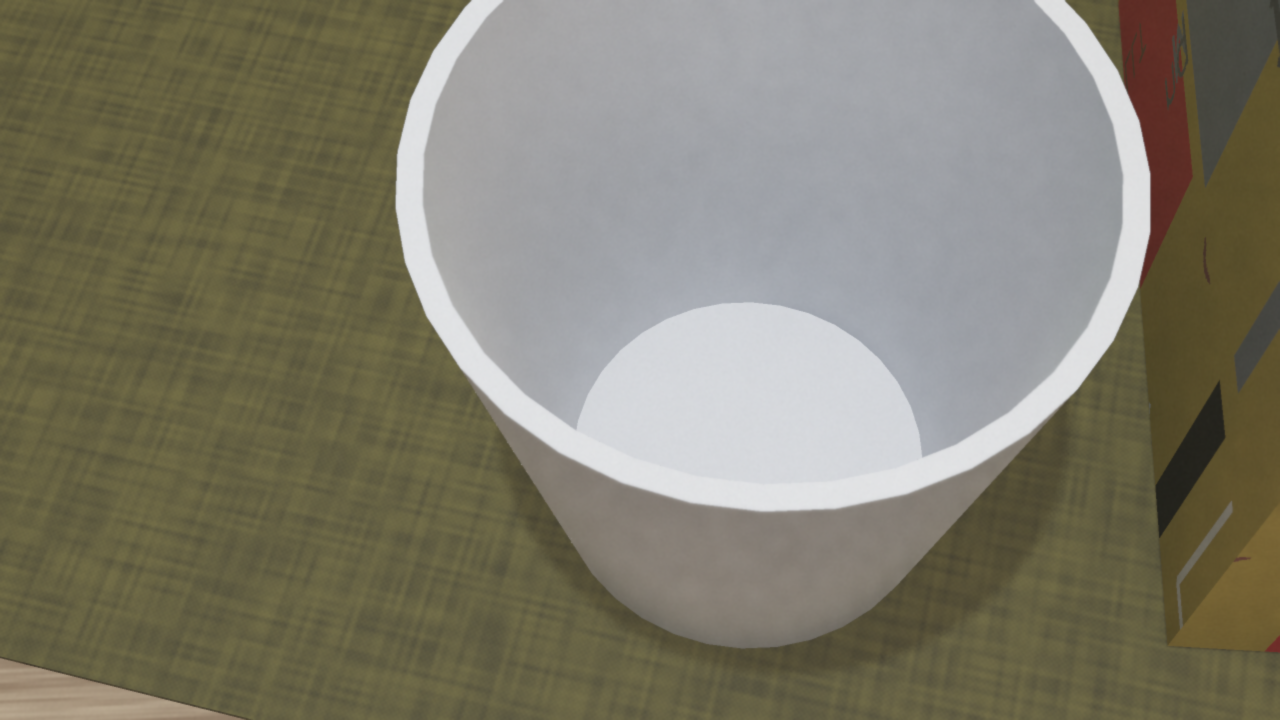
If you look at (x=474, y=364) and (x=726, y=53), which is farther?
(x=726, y=53)

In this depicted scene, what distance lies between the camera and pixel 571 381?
0.26 metres

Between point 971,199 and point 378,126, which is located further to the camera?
point 378,126

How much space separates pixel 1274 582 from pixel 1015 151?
0.07 meters

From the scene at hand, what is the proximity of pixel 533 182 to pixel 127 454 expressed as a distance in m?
0.09

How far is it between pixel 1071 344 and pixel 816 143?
68 mm

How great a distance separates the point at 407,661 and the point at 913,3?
4.71 inches

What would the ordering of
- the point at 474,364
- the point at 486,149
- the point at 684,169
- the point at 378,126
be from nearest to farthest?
the point at 474,364 → the point at 486,149 → the point at 684,169 → the point at 378,126

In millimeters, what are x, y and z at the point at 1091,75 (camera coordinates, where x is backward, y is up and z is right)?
(-201, 33, 53)

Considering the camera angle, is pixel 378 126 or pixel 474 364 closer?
pixel 474 364

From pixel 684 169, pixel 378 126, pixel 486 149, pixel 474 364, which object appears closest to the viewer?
pixel 474 364

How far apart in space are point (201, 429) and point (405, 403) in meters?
0.03

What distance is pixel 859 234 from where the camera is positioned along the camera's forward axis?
10.16 inches

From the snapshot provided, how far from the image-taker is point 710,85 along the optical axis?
240 millimetres

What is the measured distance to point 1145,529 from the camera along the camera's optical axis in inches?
10.37

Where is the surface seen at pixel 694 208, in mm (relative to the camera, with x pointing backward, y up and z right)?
(-259, 23, 8)

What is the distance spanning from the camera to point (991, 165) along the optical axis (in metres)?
0.23

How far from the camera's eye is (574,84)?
0.23 metres

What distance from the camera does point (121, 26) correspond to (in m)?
0.31

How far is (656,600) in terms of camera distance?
0.777ft

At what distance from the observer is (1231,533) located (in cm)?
22.5

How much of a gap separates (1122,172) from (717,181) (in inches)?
2.94

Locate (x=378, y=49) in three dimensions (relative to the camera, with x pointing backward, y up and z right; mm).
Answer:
(-309, 56, -47)
